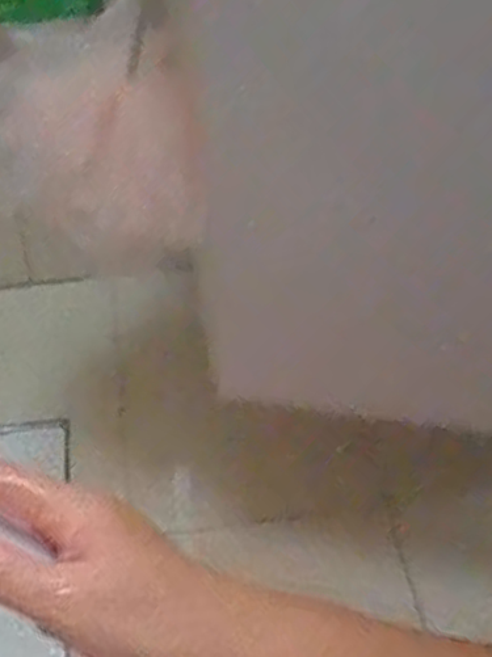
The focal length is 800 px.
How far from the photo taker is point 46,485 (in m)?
0.347

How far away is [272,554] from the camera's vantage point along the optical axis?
100.0 centimetres

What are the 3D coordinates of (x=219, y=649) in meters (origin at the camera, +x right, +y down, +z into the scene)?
(-0.011, 0.117, 0.316)

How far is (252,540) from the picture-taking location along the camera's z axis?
100.8 centimetres

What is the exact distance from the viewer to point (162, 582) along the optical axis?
12.52 inches

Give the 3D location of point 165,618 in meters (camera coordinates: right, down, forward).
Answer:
(-0.031, 0.106, 0.314)

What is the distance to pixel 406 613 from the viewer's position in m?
0.964

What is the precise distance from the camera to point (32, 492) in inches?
13.43

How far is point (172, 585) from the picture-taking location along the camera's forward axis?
1.043 feet

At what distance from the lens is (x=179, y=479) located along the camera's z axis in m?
1.054

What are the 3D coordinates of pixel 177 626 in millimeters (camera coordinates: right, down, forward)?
(-26, 109, 314)

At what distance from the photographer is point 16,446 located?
101.5 centimetres
